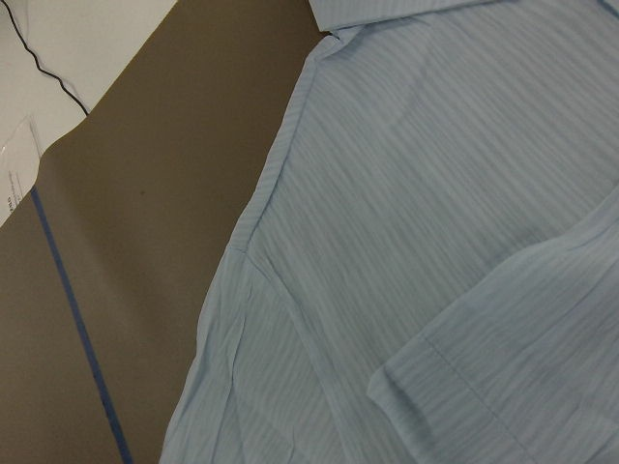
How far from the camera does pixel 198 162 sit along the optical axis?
0.346 m

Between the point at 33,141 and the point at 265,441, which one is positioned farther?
the point at 33,141

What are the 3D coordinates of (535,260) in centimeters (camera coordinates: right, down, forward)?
(10.9, 1.5, 21.7)

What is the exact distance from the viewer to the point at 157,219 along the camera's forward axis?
0.361 m

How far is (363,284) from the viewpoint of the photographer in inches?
10.43

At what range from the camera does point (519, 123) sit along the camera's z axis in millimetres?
233

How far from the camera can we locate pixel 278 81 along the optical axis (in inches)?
12.49

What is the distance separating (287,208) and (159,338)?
14.7cm

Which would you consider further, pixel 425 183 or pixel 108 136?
pixel 108 136

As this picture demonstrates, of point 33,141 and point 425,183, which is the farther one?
point 33,141

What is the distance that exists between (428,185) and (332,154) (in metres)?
0.068

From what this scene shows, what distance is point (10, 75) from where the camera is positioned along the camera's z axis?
0.730m

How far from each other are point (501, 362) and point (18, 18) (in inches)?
34.85

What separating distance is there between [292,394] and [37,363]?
0.282 meters

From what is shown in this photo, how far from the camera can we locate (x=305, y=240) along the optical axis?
28.9 cm

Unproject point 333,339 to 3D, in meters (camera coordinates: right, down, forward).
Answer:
(0.014, 0.066, 0.270)

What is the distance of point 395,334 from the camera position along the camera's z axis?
252 mm

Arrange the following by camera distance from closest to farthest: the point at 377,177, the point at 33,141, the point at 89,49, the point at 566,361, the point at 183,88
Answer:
the point at 566,361 → the point at 377,177 → the point at 183,88 → the point at 89,49 → the point at 33,141

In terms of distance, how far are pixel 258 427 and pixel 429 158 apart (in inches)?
7.84

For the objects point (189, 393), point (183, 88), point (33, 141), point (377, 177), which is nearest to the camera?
point (377, 177)

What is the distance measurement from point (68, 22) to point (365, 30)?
0.574m

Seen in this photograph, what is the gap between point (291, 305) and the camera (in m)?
0.287

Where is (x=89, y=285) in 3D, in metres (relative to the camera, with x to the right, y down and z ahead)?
(-0.195, 0.048, 0.393)
